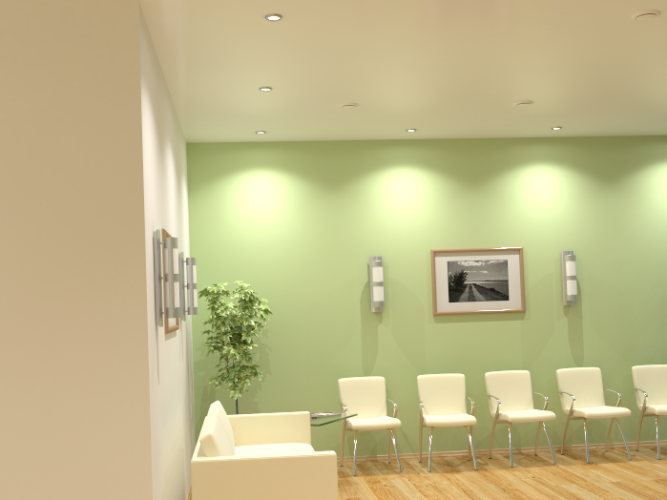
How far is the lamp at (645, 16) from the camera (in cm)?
519.9
